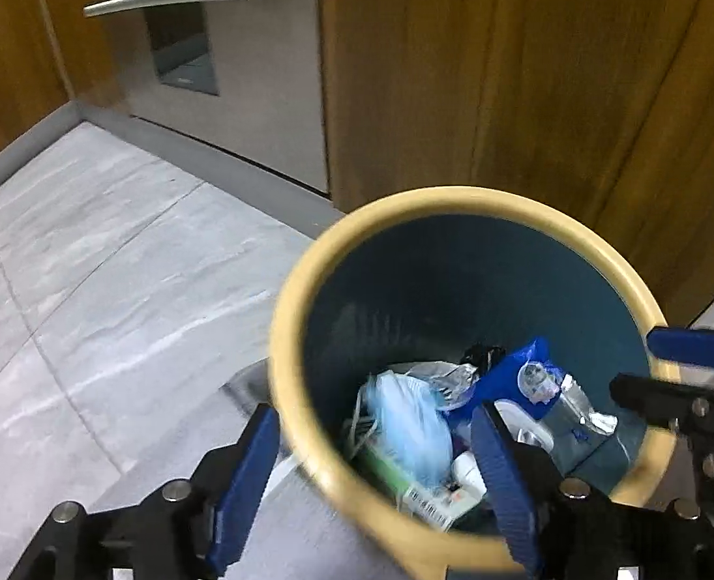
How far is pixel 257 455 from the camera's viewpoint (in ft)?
0.312

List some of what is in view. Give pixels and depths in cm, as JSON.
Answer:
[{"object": "light blue face mask", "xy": [410, 428], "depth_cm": 27.4}, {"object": "wooden cabinet wall", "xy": [573, 50], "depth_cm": 22.0}]

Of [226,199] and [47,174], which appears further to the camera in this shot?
[47,174]

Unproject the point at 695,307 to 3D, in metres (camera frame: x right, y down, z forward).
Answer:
(0.307, 0.010, 0.268)

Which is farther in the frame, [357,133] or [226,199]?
[226,199]

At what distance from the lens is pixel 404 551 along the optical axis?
153 mm

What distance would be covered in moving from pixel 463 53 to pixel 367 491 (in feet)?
1.042

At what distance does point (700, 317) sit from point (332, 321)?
1.073 feet

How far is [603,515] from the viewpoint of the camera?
0.059 meters

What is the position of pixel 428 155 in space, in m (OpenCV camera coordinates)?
(0.069, -0.134, 0.379)

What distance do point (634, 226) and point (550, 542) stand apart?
310 millimetres

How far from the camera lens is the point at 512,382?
275mm

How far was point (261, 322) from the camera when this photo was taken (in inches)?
21.35

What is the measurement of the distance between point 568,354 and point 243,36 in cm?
49.7

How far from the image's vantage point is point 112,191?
751mm

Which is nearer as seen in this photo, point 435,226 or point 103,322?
point 435,226

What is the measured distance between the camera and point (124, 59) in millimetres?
600

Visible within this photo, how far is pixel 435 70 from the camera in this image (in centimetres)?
30.7
